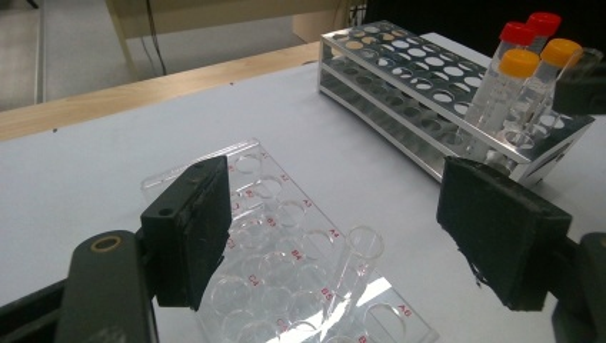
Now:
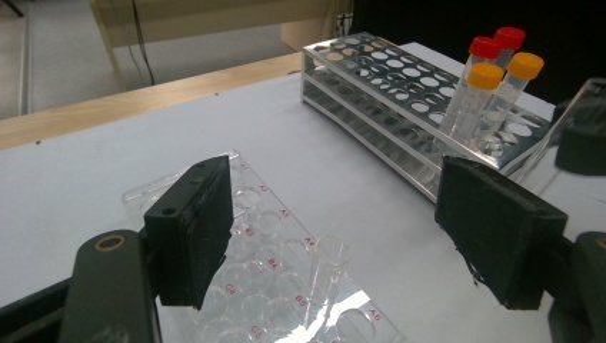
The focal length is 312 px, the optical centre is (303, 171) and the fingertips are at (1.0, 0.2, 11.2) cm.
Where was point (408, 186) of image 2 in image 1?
[429, 179]
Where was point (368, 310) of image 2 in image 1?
[397, 306]
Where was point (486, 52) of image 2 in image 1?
[519, 38]
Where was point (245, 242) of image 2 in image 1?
[266, 232]
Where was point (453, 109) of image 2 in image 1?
[481, 99]
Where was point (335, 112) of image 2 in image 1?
[352, 102]
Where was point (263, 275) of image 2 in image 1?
[285, 266]
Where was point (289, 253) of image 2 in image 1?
[310, 245]
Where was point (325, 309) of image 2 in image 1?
[350, 303]
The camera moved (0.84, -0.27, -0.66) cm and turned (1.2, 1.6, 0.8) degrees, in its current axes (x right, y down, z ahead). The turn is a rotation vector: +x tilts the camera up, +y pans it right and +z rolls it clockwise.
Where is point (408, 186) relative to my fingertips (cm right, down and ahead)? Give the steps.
In image 1: (429, 179)
Lens distortion: small, but there's too little parallax to triangulate reliably
Estimated depth: about 30.4 cm
Right of the camera = (x - centre x) * depth / focal length = (408 - 303) * 30.4 / 312 = 10.2 cm
Down from the camera = (y - centre y) * depth / focal length = (186 - 171) * 30.4 / 312 = 1.5 cm
From the fingertips = (right, down, depth) - fingertips = (10.2, 1.5, 30.4) - (1.0, 0.2, 11.2) = (9.2, 1.3, 19.2) cm
Would closing now pinch that exact spot? no
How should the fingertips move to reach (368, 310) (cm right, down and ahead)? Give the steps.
In image 1: (397, 306)
Lens distortion: small
Without the rotation = (397, 306) rotated by (-1.2, -1.6, -0.8) degrees = (390, 311)
Parallax in x = 390 - 368 = 22 px
Pixels from centre = 390 - 303 = 87 px
Depth = (focal length * move right - pixels from centre * move ahead) / parallax = (312 * 0.84 - 87 * (-0.66)) / 22 = (262.08 - (-57.42)) / 22 = 319.5 / 22 = 14.5 cm
Right of the camera = (x - centre x) * depth / focal length = (368 - 303) * 14.5 / 312 = 3.0 cm
Down from the camera = (y - centre y) * depth / focal length = (310 - 171) * 14.5 / 312 = 6.5 cm
From the fingertips = (right, down, depth) - fingertips = (3.0, 6.5, 14.5) - (1.0, 0.2, 11.2) = (2.0, 6.3, 3.3) cm
Would closing now pinch that exact spot? no
